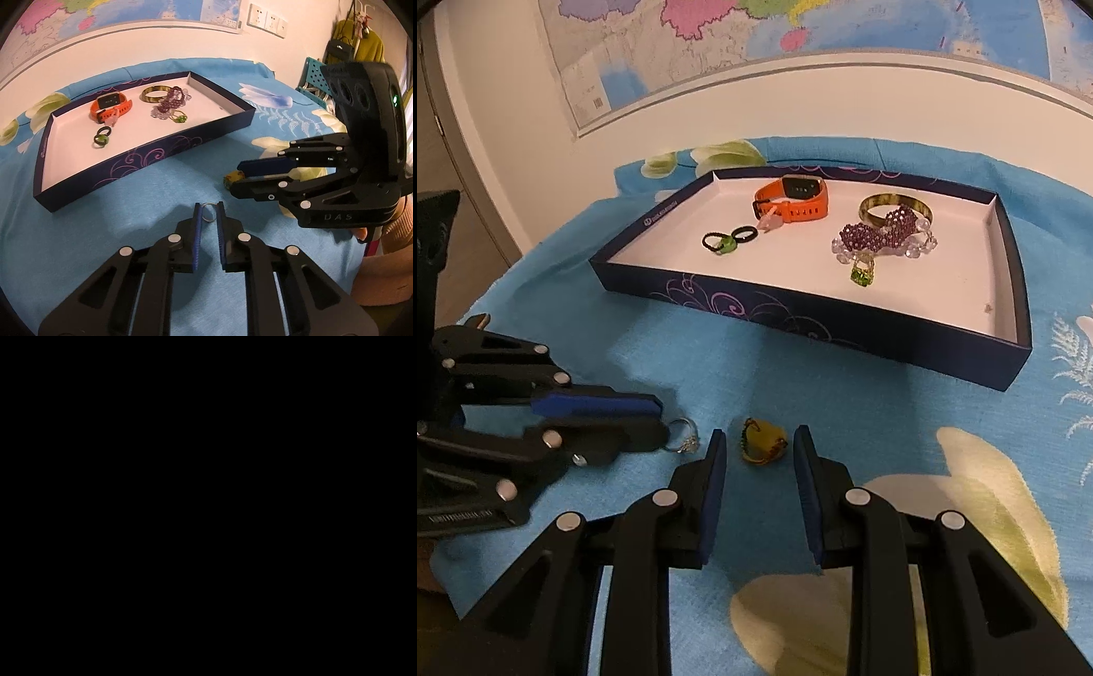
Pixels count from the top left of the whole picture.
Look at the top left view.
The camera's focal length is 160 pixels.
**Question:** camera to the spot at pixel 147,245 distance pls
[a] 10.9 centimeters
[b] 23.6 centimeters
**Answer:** a

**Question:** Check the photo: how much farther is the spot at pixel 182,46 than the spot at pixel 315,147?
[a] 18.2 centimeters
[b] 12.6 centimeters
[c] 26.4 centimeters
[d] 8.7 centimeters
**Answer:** a

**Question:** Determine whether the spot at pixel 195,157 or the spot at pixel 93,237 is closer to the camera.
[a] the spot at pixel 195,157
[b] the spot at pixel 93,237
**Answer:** b

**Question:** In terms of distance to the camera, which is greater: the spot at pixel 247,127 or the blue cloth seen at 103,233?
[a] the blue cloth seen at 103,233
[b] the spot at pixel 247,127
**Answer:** b

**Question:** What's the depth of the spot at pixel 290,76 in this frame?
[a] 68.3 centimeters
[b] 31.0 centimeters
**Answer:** a

